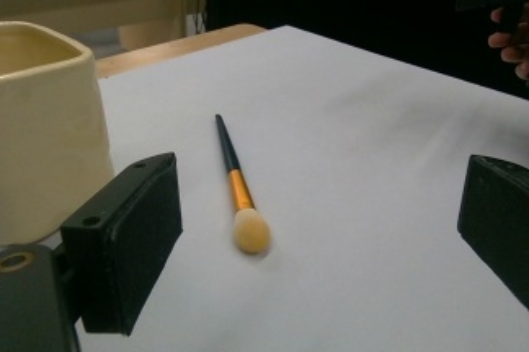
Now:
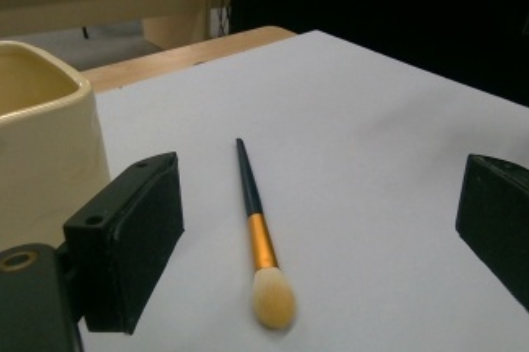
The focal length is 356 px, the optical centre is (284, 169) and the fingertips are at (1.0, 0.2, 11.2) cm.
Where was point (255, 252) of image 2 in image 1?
[235, 198]
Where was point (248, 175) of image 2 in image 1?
[227, 141]
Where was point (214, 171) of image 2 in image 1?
[197, 142]
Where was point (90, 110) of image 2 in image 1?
[92, 71]
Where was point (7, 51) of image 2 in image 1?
[15, 30]
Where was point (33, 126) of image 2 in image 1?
[48, 79]
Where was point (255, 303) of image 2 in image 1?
[236, 234]
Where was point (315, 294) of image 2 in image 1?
[288, 229]
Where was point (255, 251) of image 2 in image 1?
[235, 198]
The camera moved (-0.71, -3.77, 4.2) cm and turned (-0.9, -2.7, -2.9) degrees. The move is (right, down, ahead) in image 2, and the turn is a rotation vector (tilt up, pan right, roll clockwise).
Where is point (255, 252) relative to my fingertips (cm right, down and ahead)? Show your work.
In image 1: (235, 198)
Lens distortion: small
Corrected for the turn = (235, 198) rotated by (0.9, 2.7, 2.9) degrees = (251, 190)
Parallax in y = 190 - 252 = -62 px
Pixels from centre = 190 - 169 = 21 px
Depth = (focal length · move down - pixels from centre · move ahead) / parallax = (356 · (-3.77) - 21 · 4.2) / (-62) = (-1342.12 - 88.2) / (-62) = -1430.32 / (-62) = 23.1 cm
Right of the camera = (x - centre x) · depth / focal length = (255 - 284) · 23.1 / 356 = -1.9 cm
Down from the camera = (y - centre y) · depth / focal length = (252 - 169) · 23.1 / 356 = 5.4 cm
Offset = (right, down, depth) - fingertips = (-1.9, 5.4, 23.1) - (1.0, 0.2, 11.2) = (-2.9, 5.2, 11.9) cm
Between the fingers? no
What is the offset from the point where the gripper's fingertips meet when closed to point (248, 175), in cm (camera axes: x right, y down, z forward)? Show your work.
In image 1: (227, 141)
Lens distortion: small
Corrected for the turn = (227, 141) rotated by (0.9, 2.7, 2.9) degrees = (246, 133)
Parallax in y = 133 - 175 = -42 px
Pixels from centre = 133 - 169 = -36 px
Depth = (focal length · move down - pixels from centre · move ahead) / parallax = (356 · (-3.77) - (-36) · 4.2) / (-42) = (-1342.12 - (-151.2)) / (-42) = -1190.92 / (-42) = 28.4 cm
Right of the camera = (x - centre x) · depth / focal length = (248 - 284) · 28.4 / 356 = -2.9 cm
Down from the camera = (y - centre y) · depth / focal length = (175 - 169) · 28.4 / 356 = 0.5 cm
Offset = (right, down, depth) - fingertips = (-2.9, 0.5, 28.4) - (1.0, 0.2, 11.2) = (-3.9, 0.3, 17.2) cm
Between the fingers? no
